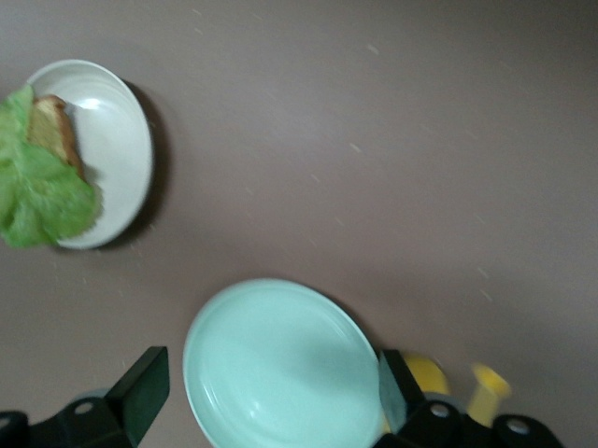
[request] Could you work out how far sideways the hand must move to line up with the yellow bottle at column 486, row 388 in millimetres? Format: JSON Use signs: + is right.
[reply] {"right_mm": 149}
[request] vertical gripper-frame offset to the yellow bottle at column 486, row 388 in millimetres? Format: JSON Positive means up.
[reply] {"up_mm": -73}
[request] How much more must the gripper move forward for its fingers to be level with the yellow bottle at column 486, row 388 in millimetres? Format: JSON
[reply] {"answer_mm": 93}
